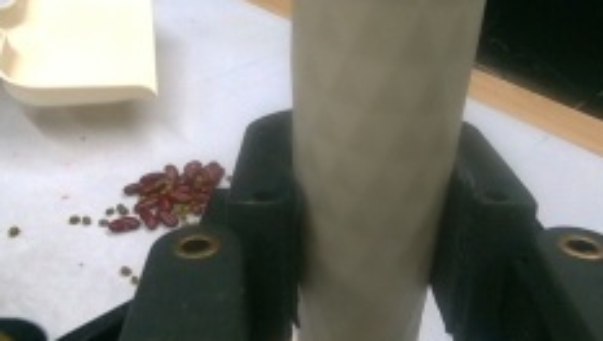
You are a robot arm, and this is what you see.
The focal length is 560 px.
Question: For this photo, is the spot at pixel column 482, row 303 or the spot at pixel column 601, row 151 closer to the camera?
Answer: The spot at pixel column 482, row 303.

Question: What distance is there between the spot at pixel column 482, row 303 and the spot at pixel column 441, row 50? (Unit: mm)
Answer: About 37 mm.

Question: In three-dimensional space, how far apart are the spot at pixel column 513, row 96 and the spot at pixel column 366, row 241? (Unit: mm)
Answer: About 492 mm.

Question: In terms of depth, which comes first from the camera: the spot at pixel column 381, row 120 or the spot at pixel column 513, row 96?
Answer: The spot at pixel column 381, row 120.

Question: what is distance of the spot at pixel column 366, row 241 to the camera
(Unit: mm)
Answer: About 82 mm.

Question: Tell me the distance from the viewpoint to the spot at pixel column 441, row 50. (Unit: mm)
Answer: About 67 mm.

